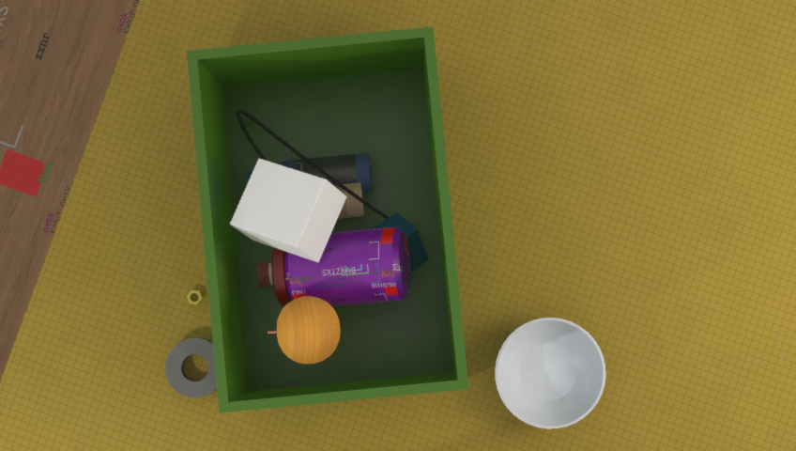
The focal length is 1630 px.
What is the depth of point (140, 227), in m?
1.920
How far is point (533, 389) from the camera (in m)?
1.900
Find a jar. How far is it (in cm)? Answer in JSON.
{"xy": [347, 269], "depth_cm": 172.0}
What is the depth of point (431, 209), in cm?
191.3
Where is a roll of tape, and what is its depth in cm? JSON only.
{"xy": [177, 367], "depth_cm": 189.2}
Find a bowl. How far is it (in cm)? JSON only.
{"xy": [550, 373], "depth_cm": 190.1}
